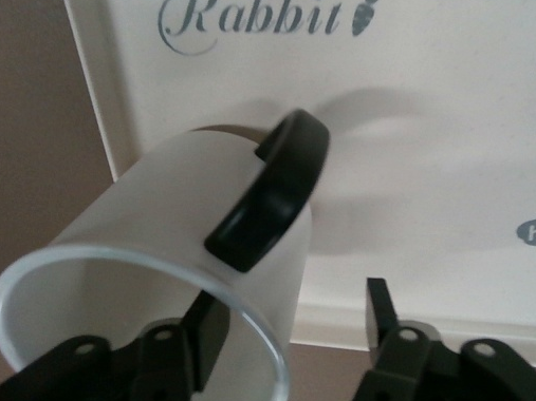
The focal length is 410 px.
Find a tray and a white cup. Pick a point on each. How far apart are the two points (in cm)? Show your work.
Tray: pixel (467, 42), depth ≈ 15.2 cm
White cup: pixel (108, 279), depth ≈ 16.7 cm
Gap across the image ≈ 17.0 cm
Depth gap = 16.7 − 15.2 = 1.5 cm
Straight-line distance = √(gap across the image² + depth gap²) = √(17.0² + 1.5²) = 17.1 cm
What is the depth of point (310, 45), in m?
0.159
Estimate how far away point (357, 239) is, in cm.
20.1
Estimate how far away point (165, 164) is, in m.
0.148
